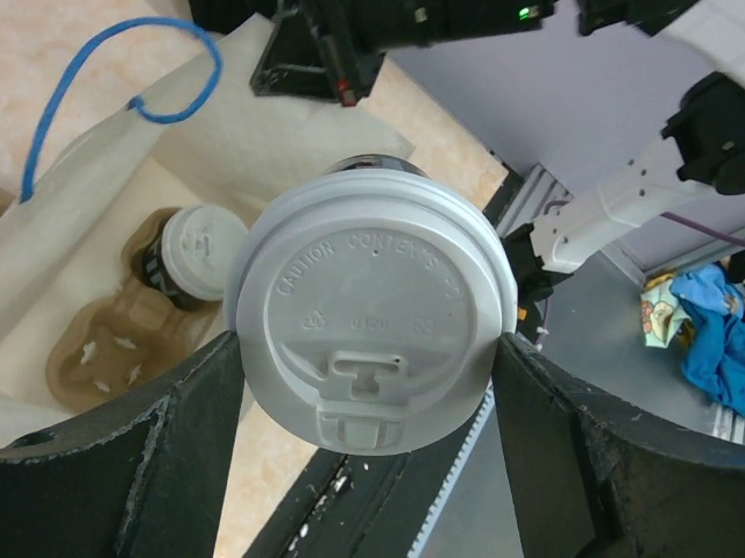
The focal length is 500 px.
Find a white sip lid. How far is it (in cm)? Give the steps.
Pixel: (371, 302)
Edge pixels: (303, 439), (432, 182)
Span in pixels = √((432 - 303)² + (439 - 182)²) = 288 px
Physical span ≈ 8.6 cm
Depth = focal length × physical span / span in pixels = 500 × 8.6 / 288 = 14.9 cm
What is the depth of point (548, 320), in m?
0.78
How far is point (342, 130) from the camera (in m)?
0.39
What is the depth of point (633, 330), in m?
0.85
